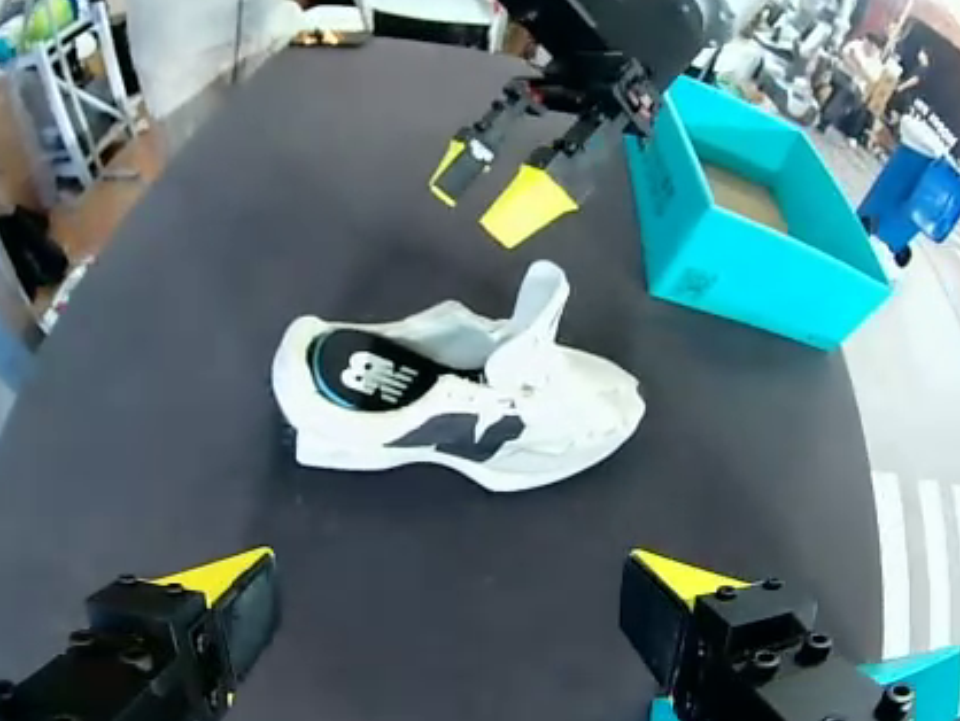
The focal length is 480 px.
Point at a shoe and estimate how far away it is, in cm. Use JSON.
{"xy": [467, 396], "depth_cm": 30.3}
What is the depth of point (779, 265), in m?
0.41
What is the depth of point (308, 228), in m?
0.49
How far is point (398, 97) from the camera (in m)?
0.66
